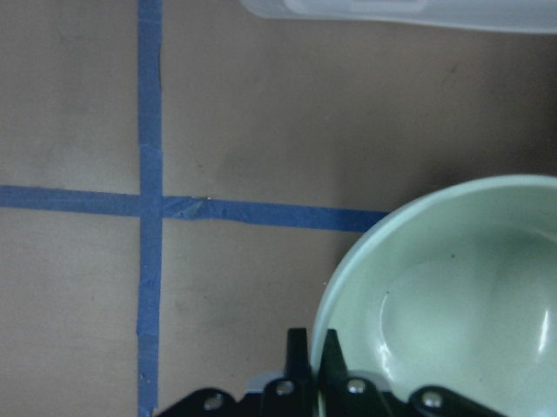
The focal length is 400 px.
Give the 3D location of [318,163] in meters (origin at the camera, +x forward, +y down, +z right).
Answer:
(0.173, -0.020, 0.017)

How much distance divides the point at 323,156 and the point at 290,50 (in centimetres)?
4.5

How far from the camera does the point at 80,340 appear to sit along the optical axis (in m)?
0.194

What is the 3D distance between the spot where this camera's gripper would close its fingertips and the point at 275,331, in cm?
3.3

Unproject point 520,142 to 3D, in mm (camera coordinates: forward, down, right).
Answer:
(168, -28, 101)

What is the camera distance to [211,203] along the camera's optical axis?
178 mm

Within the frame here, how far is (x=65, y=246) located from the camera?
7.25 inches

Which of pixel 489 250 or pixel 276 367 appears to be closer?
pixel 489 250

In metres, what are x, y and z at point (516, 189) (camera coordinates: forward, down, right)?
(0.147, -0.007, 0.087)

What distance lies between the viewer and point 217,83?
0.168 m

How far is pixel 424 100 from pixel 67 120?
151 millimetres

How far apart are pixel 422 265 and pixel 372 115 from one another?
6.6cm

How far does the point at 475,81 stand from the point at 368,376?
5.19 inches

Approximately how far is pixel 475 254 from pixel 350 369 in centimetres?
7.2

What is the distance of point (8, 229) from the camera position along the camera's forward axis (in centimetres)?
18.3

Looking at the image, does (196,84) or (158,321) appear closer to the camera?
(196,84)

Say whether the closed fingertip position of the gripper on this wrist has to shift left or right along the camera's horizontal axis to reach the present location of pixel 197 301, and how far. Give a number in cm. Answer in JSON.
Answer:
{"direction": "left", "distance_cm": 5.1}

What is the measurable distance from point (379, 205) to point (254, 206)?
0.178ft

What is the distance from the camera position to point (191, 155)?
0.174 meters

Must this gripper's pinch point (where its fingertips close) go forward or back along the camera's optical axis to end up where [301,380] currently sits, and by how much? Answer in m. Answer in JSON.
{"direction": "back", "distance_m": 0.040}

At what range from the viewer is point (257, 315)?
188mm

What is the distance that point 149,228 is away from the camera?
181mm

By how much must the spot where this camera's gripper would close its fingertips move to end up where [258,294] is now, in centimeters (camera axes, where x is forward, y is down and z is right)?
(2.6, -1.9, -2.2)

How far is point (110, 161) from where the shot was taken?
0.576 feet
